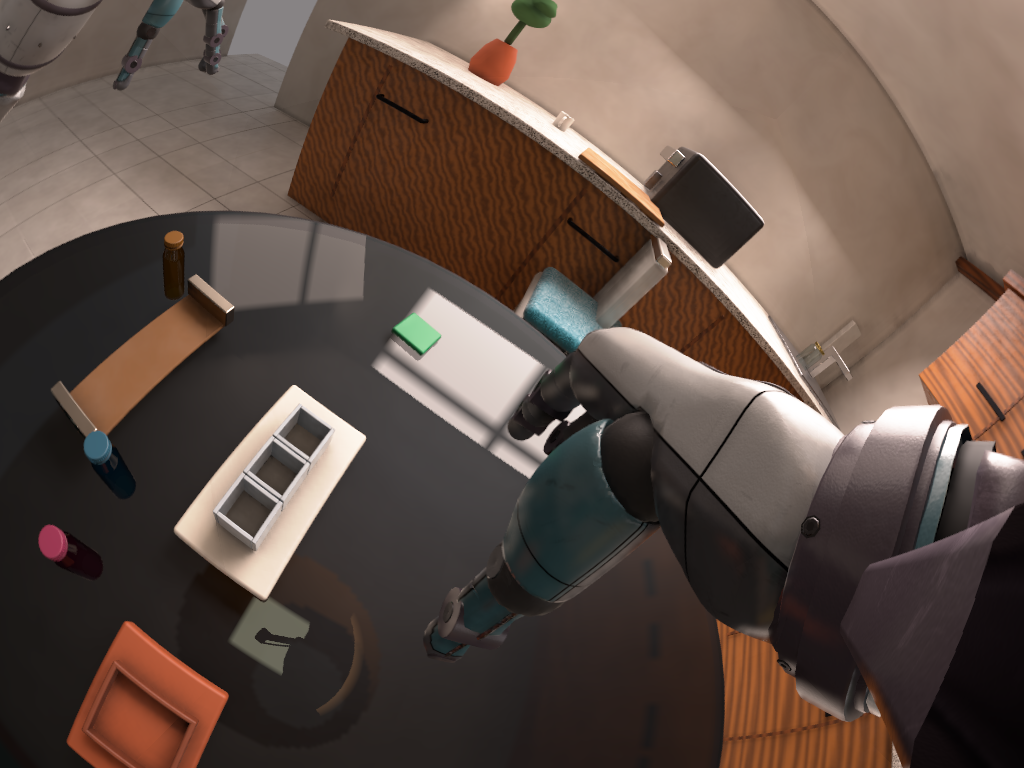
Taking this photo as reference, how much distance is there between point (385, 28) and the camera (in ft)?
5.447

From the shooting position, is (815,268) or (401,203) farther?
(815,268)

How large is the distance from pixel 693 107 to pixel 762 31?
69.5cm

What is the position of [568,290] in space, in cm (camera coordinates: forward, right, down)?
(142.5, 21.1, -34.9)

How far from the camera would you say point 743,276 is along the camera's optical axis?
7.089 ft

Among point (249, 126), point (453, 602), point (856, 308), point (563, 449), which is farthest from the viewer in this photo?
point (856, 308)

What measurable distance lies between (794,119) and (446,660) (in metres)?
2.668

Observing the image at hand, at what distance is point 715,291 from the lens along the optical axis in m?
1.370

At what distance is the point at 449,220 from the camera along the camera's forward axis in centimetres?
157.9

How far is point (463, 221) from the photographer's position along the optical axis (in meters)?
1.568

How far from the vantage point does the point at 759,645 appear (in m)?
1.260

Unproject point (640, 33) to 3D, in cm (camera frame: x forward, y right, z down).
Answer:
(144.2, 69.9, -190.7)

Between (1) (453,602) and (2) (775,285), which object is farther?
(2) (775,285)

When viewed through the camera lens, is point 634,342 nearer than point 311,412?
Yes

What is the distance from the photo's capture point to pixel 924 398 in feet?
4.943

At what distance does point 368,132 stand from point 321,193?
0.420 metres

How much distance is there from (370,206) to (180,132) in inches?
60.50

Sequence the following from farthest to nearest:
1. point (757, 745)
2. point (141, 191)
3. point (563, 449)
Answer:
point (141, 191) > point (757, 745) > point (563, 449)

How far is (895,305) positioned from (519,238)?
2774mm

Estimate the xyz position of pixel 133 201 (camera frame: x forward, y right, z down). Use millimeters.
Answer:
(1042, -1727, -833)

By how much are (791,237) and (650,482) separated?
266.5 centimetres

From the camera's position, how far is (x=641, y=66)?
157.1 cm

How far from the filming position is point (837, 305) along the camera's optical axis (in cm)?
202.6
